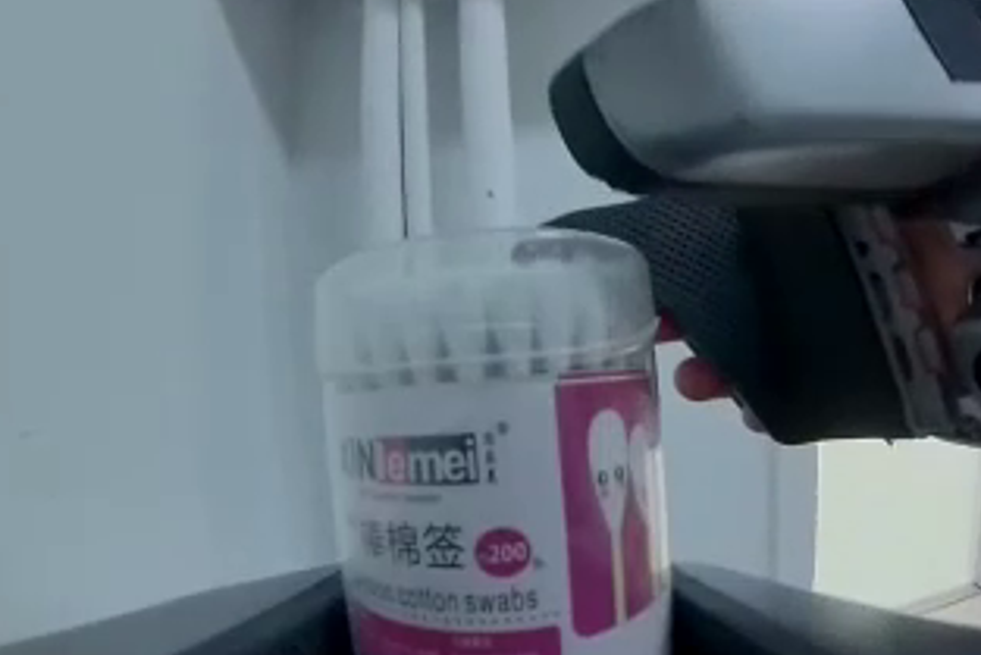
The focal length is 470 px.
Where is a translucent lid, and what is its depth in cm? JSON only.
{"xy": [506, 302], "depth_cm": 6.1}
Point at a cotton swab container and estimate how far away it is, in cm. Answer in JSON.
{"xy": [487, 365], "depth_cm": 6.0}
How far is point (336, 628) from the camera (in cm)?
7.5
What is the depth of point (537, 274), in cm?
6.3
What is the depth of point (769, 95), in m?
0.051
